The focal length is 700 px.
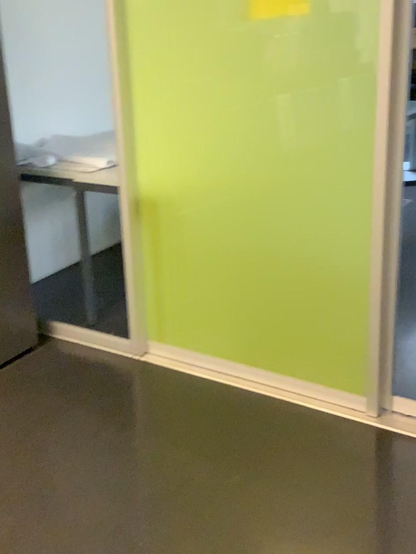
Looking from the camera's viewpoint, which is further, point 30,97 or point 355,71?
point 30,97

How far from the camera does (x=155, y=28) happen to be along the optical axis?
246cm

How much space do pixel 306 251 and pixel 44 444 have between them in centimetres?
112

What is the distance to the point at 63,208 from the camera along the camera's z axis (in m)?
3.95

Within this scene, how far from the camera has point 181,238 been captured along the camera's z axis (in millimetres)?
2715

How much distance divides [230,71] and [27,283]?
6.47ft

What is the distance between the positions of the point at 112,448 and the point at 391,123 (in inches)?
55.5

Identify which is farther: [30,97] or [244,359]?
[30,97]

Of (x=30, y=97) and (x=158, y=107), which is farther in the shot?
(x=30, y=97)

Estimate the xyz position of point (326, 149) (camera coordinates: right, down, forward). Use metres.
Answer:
(0.39, -0.42, 2.29)

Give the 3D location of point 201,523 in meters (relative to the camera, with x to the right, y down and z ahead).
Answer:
(-0.02, 0.70, 2.06)

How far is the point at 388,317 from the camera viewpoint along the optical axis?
7.79ft

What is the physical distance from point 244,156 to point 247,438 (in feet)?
3.19

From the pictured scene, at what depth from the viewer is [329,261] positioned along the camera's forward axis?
7.93ft

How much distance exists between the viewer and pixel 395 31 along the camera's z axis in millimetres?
2086

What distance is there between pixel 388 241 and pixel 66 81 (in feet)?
7.35

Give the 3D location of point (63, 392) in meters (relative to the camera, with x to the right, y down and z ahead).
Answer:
(-0.57, 0.45, 2.78)

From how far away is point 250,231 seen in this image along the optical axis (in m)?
2.55

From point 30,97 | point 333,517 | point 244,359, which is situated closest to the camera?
point 333,517

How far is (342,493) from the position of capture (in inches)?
84.8

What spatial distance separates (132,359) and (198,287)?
0.48 metres

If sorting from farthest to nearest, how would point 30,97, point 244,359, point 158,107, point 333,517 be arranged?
1. point 30,97
2. point 244,359
3. point 158,107
4. point 333,517

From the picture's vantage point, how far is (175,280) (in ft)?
9.19
